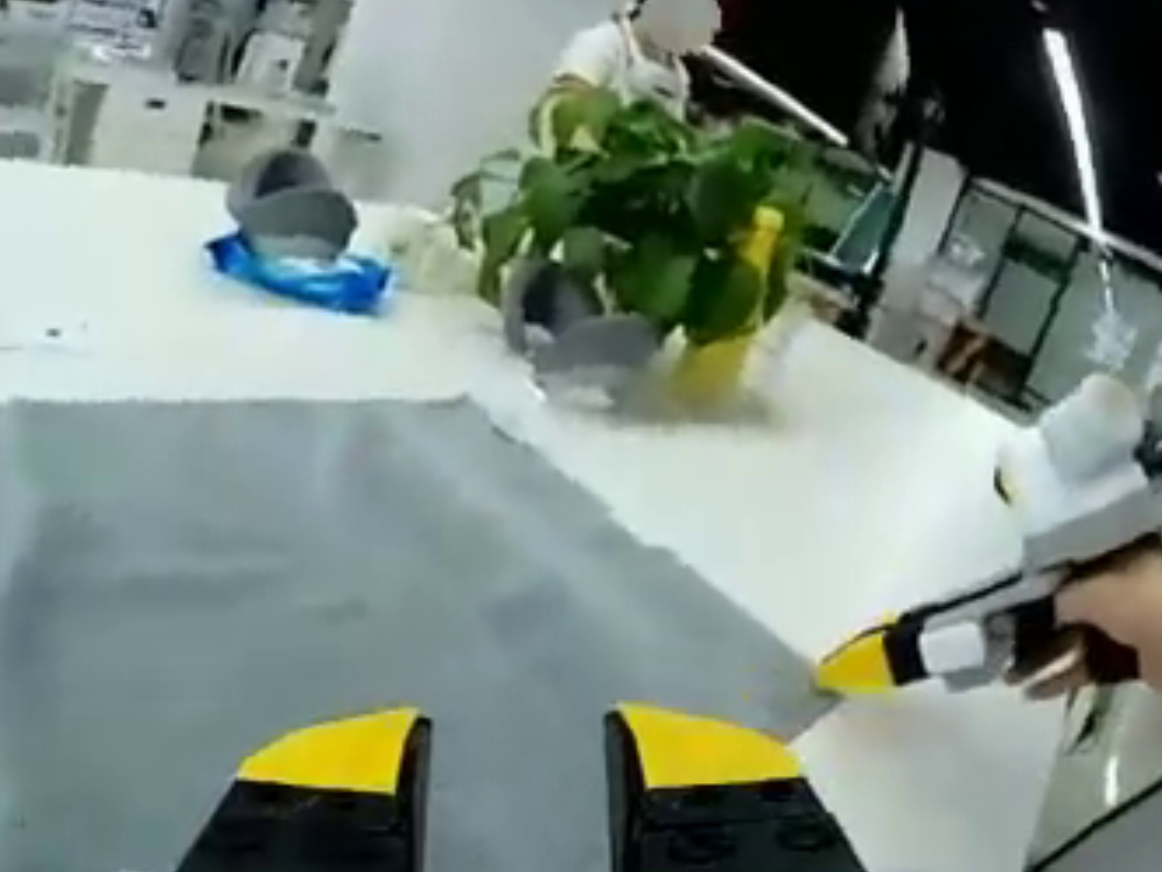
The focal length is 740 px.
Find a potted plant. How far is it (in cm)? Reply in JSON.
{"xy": [631, 197], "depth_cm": 68.1}
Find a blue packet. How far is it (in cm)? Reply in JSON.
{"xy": [351, 285], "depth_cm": 66.0}
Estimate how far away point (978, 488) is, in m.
0.821
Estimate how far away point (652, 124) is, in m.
0.671
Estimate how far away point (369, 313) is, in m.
0.680
